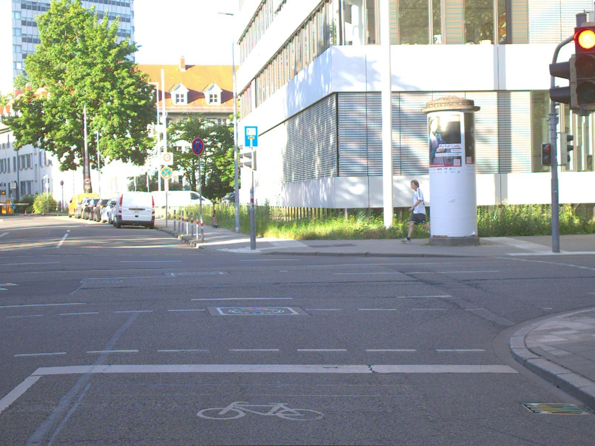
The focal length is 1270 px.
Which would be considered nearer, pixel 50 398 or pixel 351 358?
pixel 50 398

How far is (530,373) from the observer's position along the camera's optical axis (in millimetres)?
11519

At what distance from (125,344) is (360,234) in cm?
2779

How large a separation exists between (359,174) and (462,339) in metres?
33.2

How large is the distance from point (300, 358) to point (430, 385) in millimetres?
1908

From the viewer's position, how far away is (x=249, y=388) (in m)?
10.4

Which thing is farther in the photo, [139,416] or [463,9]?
[463,9]

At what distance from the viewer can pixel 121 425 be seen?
8.62 m

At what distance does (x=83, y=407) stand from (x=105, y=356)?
302cm

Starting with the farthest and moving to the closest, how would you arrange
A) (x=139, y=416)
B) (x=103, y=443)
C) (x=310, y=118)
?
(x=310, y=118), (x=139, y=416), (x=103, y=443)

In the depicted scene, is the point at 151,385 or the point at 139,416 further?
the point at 151,385

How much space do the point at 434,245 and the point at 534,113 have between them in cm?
1366

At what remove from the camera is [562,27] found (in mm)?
47815

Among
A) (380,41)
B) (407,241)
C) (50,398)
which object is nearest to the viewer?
(50,398)

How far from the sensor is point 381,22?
51.8 meters

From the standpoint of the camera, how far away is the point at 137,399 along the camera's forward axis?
9.72 m

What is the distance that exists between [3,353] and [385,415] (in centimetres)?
518

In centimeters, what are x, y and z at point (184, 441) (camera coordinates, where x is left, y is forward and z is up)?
(72, 816, -139)

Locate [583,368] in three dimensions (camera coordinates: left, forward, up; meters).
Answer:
(-2.52, 11.24, -1.28)

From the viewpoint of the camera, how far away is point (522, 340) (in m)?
14.0

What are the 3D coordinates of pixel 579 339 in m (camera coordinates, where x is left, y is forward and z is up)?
(-3.02, 13.62, -1.23)

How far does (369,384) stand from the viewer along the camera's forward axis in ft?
35.2

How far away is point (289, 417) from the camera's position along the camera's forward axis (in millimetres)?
9158
